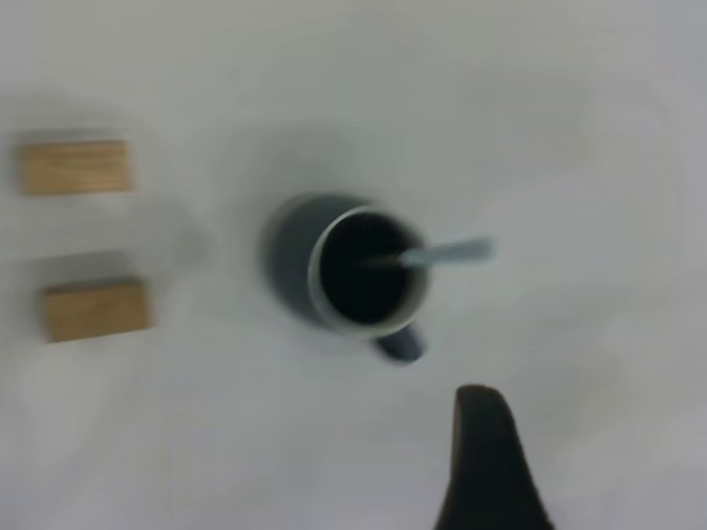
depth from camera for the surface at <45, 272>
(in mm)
About 448 mm
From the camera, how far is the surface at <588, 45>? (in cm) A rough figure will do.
About 59 cm
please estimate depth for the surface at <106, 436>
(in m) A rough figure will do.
About 0.47 m
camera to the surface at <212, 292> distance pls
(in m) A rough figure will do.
About 0.49 m
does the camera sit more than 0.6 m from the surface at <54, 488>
Nope
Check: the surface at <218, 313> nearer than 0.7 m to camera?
Yep
